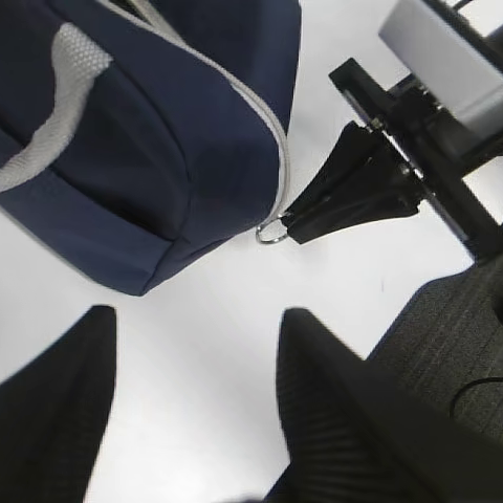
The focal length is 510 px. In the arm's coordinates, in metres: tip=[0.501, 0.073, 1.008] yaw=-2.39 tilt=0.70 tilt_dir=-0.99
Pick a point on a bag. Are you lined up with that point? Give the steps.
Bag: pixel (121, 126)
Going straight down, the gripper lands at: (148, 391)
Error right in the image ≈ -0.024 m
Error up in the image ≈ 0.090 m
Image right, in the arm's axes = (cos(yaw), sin(yaw)) = (cos(-2.39), sin(-2.39)) = (-0.731, -0.683)
Image up, in the arm's axes = (-sin(yaw), cos(yaw)) = (0.683, -0.731)
Move = error right × image right + error up × image up = -0.024 × (-0.731, -0.683) + 0.090 × (0.683, -0.731) = (0.079, -0.049) m
Target = tip + move = (0.501, 0.073) + (0.079, -0.049) = (0.580, 0.024) m
Distance to move = √(0.079² + (-0.049)²) = 0.093 m
Lined up (within 0.02 m)? 0.093 ≥ 0.02, so no
